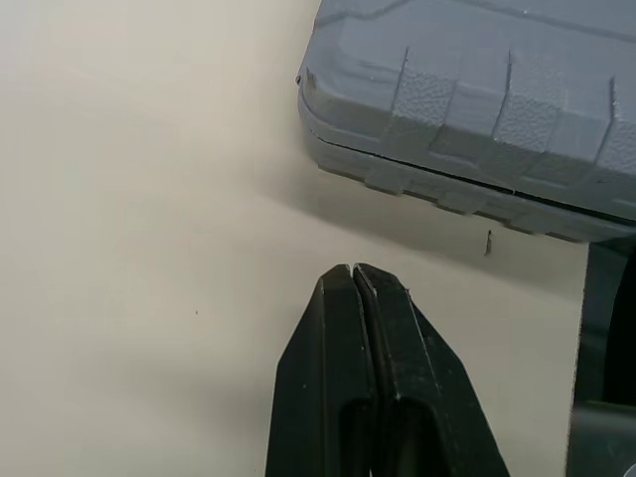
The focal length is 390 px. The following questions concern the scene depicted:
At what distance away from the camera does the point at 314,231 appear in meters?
0.130

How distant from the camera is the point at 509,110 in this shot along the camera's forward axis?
0.089 meters

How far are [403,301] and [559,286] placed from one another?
0.281ft

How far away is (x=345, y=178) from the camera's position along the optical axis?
0.434 ft

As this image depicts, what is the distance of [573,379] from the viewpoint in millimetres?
121

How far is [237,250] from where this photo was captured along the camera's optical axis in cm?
12.6

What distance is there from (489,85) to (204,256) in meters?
0.094

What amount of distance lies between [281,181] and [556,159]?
0.263ft

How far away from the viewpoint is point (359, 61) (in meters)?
0.092

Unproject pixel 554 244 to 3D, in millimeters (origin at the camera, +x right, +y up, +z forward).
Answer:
(80, -1, 131)

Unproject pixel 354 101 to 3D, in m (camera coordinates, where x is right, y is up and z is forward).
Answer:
(0.009, 0.034, 0.094)

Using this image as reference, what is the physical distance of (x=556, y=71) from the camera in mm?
92

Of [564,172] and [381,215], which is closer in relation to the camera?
[564,172]

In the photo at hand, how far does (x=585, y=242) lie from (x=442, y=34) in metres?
0.088

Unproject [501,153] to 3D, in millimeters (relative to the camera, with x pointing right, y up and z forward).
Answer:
(44, 21, 94)

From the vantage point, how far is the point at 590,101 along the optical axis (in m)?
0.089

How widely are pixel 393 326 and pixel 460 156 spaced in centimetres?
5.5

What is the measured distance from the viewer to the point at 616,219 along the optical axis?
0.351 feet

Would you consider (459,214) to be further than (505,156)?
Yes

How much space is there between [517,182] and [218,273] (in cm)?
9.1

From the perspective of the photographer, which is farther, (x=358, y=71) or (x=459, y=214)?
(x=459, y=214)
